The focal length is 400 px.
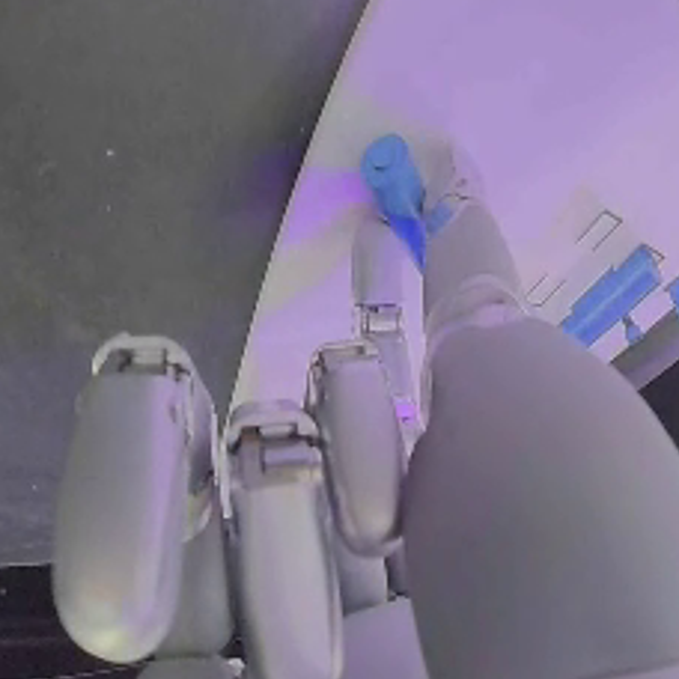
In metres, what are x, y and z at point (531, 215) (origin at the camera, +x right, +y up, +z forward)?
(0.074, 0.040, 0.143)

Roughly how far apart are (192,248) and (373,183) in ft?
0.192

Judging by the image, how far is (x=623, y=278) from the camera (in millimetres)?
157

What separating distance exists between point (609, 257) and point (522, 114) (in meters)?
0.098

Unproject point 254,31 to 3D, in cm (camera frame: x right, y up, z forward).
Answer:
(-2.2, 5.5, 8.2)

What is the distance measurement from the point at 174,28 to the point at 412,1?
0.172 feet

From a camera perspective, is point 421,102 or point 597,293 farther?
point 597,293

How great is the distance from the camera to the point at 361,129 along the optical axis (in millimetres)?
104

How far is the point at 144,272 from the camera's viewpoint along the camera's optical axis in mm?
125

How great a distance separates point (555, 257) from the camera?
16.3 cm

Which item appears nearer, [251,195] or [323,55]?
[323,55]

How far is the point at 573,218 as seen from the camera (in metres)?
0.150

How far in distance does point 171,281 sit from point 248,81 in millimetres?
62

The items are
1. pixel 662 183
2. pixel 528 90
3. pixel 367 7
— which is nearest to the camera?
pixel 367 7

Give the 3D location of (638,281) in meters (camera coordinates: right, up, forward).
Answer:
(0.140, 0.024, 0.154)

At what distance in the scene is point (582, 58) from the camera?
0.306 feet

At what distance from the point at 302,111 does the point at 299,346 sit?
3.56 inches

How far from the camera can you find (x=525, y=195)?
0.135 m

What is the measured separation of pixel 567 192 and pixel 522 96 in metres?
0.051

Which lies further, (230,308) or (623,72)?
(230,308)

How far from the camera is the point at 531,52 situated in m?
0.092

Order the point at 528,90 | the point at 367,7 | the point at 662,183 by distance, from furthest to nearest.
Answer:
the point at 662,183
the point at 528,90
the point at 367,7

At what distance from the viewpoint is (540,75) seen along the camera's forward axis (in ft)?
0.321
